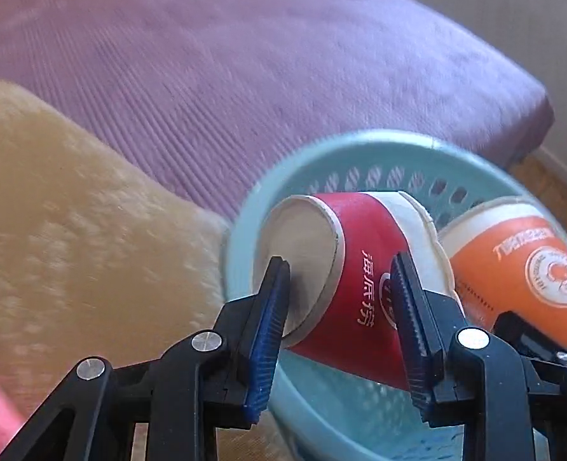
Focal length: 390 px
(1) Can you measure point (175, 76) to point (344, 345) (millimetres)? Digits only.
Solution: 586
(2) Measure the straight-line distance from point (32, 243) to point (431, 243). In millimetres, please. Digits only.
Solution: 176
(3) I need to know: is point (449, 385) over 120 mm from the camera? (yes/no)
Solution: no
(4) how about point (332, 219), is it farther than 50 mm from the camera
(yes/no)
Solution: yes
(5) depth of point (431, 243) relative to point (344, 345), how much more
In millimetres, please. Digits only.
Solution: 27
(6) Could you estimate how far point (32, 243) is from the camera (millimetres)? Digits only.
Solution: 159
(7) in the picture how much farther away point (175, 76) is than point (242, 288)
In millimetres, please. Digits only.
Solution: 396
(8) Estimate the distance that separates point (449, 385) and point (242, 288). In millimetres, please. Digits only.
Solution: 133
